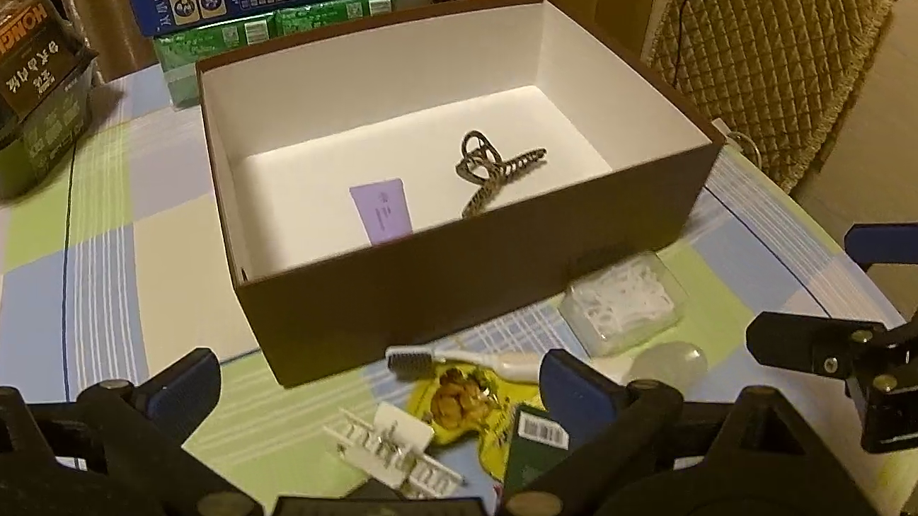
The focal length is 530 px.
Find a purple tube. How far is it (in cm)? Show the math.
Pixel: (382, 214)
Opposite edges: (360, 216), (407, 206)
Apparent size = sqrt((407 - 360)^2 + (216 - 206)^2) = 48 px
True size ≈ 4.0 cm
Depth = focal length * true size / apparent size = 530 * 4.0 / 48 = 44.2 cm
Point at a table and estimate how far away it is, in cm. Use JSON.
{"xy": [52, 272], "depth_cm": 41.8}
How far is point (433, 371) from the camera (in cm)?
35.0
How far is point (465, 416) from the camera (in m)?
0.31
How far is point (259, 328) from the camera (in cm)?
28.5
